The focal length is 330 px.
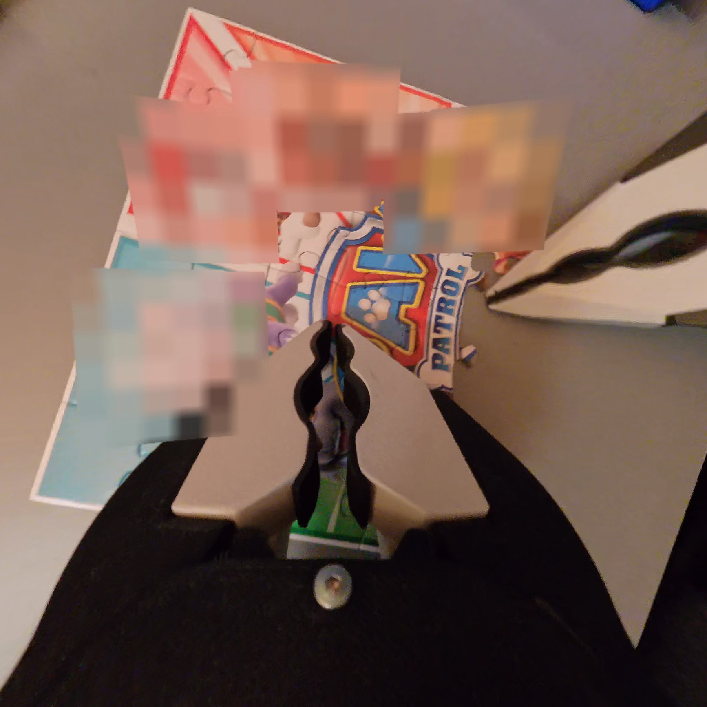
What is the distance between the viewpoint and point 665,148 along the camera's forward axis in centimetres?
13.3

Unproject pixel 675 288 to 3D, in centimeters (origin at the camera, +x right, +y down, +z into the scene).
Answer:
(11.8, -2.3, 12.7)

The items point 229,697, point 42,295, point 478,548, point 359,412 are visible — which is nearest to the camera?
point 229,697

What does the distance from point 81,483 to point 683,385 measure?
303 mm

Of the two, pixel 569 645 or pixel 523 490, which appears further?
pixel 523 490

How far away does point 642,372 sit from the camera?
0.188 m

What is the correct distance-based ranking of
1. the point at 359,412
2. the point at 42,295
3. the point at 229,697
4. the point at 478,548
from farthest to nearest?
the point at 42,295, the point at 359,412, the point at 478,548, the point at 229,697

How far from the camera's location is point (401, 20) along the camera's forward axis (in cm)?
18.6

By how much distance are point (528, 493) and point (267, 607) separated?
0.054m

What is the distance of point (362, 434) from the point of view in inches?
3.19

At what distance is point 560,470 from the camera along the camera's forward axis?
0.170 m

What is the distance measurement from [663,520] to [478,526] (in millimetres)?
189

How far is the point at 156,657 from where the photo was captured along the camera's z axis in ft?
0.133

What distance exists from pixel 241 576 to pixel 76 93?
208 mm

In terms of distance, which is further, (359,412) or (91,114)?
(91,114)

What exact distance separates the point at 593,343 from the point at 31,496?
270 mm

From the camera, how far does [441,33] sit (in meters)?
0.191

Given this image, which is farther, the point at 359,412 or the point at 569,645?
the point at 359,412

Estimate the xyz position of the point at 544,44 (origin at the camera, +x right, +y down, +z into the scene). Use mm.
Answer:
(112, -181, 205)

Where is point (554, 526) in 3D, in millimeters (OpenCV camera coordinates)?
(38, 33, 63)

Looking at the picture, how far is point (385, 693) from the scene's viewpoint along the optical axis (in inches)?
1.55

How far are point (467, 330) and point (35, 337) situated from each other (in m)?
0.192

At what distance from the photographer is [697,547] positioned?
0.619 feet
